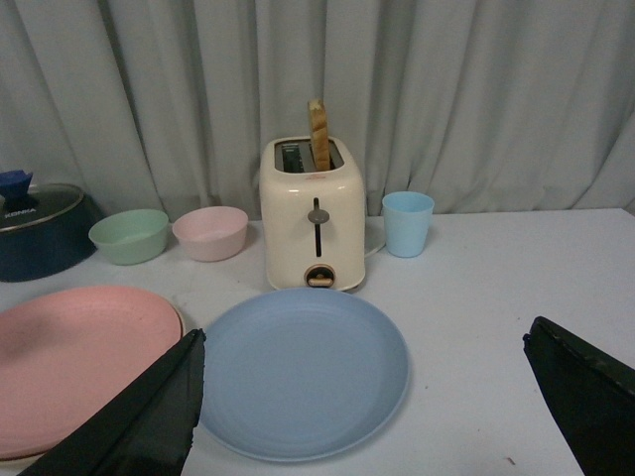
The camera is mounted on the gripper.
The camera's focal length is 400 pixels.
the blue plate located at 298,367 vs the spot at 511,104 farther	spot at 511,104
